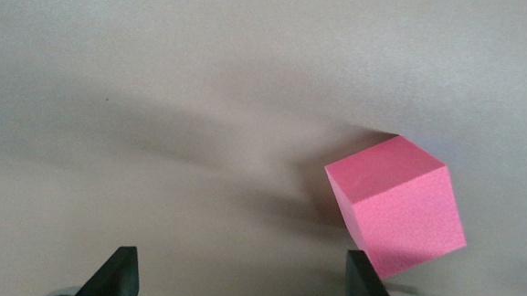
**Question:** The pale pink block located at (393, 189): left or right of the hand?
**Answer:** Right.

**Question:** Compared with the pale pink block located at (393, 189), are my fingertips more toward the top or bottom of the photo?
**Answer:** Bottom.

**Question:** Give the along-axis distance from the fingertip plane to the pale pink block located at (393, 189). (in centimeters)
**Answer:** ~4.5 centimeters.

